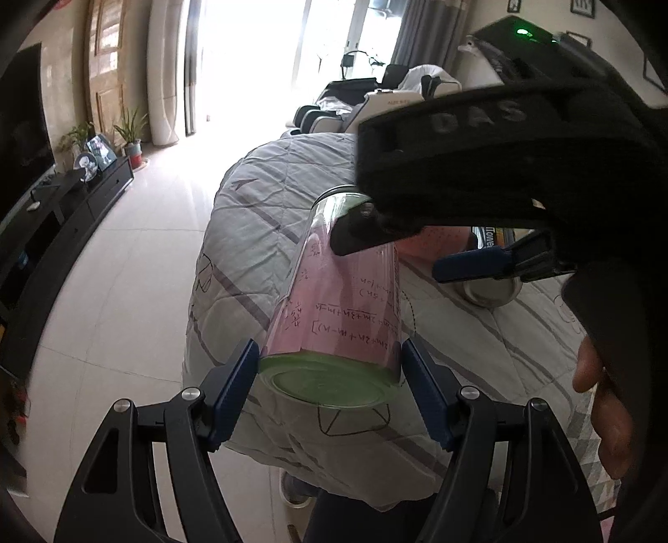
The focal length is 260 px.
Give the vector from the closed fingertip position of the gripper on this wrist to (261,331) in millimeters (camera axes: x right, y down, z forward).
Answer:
(-42, 1, 28)

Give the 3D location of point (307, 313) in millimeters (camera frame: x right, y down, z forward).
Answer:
(-8, 15, 103)

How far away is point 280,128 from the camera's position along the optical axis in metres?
2.342

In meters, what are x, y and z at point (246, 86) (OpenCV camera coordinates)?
(-0.879, -2.022, 2.112)

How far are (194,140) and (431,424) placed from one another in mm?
2653

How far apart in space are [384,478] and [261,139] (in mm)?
2489

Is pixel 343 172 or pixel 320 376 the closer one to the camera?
pixel 320 376

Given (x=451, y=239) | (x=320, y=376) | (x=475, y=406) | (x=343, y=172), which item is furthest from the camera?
(x=343, y=172)

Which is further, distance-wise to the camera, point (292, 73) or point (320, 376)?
point (292, 73)

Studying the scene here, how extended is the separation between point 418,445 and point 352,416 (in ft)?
0.148

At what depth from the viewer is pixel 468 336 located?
0.181 m

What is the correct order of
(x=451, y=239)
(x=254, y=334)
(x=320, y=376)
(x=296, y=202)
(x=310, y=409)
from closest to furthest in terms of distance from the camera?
(x=320, y=376), (x=310, y=409), (x=254, y=334), (x=451, y=239), (x=296, y=202)

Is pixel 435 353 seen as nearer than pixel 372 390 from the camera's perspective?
No

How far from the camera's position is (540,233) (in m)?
0.097

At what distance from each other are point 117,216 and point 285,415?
66.76 inches

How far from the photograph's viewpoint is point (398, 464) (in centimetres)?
11.5

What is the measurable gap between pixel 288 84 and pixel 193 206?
1855 millimetres

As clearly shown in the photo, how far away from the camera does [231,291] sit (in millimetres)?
179

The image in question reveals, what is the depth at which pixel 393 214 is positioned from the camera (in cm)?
6.8

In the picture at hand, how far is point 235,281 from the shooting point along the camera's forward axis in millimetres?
183

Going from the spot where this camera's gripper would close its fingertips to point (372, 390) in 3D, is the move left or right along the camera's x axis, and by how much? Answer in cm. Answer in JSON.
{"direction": "right", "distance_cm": 1.9}

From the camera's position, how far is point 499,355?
0.171m

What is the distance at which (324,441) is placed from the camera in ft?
0.408

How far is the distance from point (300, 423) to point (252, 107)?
119.16 inches

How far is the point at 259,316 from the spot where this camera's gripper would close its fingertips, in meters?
0.057

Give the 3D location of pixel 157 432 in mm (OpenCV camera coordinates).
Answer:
(-53, 49, 56)

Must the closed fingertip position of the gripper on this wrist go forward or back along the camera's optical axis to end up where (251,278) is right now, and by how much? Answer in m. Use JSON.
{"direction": "forward", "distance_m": 0.054}
